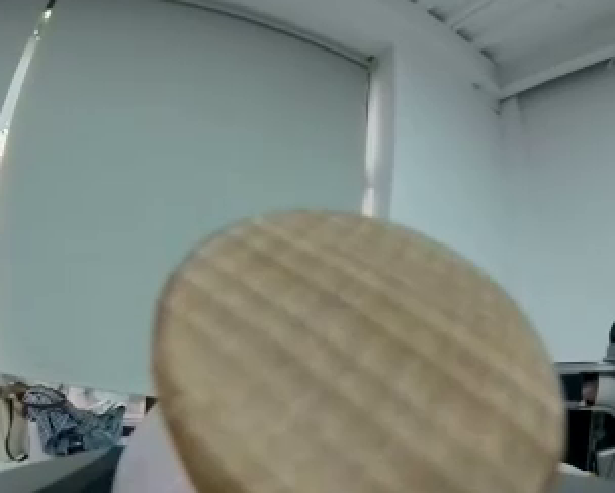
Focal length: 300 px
Query: Camera-to-pixel (322,180) range? Answer in a sentence.
Result: Measured from the camera, pixel (322,180) is 1.52 m away.
Query: closer one? pixel (191,69) / pixel (494,168)
Answer in a sentence.
Result: Looking at pixel (191,69) and pixel (494,168), the camera sits closer to pixel (191,69).
Query: Does the gap between the lens and pixel (524,150) exceed 0.78 m? (Y/N)
Result: Y
Query: which of pixel (104,390) and pixel (543,308) does the camera see from farther away
Answer in a sentence.
Result: Of pixel (104,390) and pixel (543,308), the one farther from the camera is pixel (543,308).
Query: Give me the depth of pixel (348,73). Answer in a sentence.
Result: Relative to the camera, pixel (348,73) sits at a depth of 1.68 m.
Query: If I drew a straight line from pixel (191,69) to pixel (524,150), how long would it be? Answer in a sentence.
Result: Pixel (191,69) and pixel (524,150) are 2.04 m apart.
Query: From pixel (494,168), how far is pixel (543,308)? Answer in a sentence.
Result: The real-world distance between pixel (494,168) and pixel (543,308) is approximately 0.92 m.
